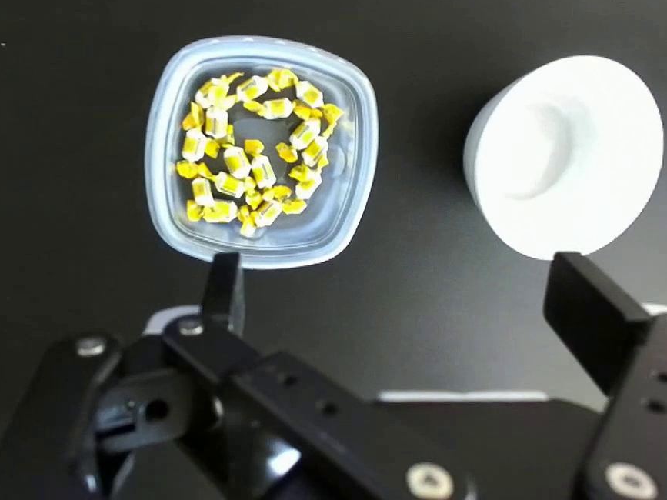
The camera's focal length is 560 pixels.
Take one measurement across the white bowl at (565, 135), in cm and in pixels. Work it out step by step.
Actual span ≈ 16.3 cm
Edges: (482, 211), (655, 105)
Span in the image = √((655 − 482)² + (211 − 105)²) = 203 px
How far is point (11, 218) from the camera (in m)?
0.465
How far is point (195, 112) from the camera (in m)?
0.448
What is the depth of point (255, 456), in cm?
10.0
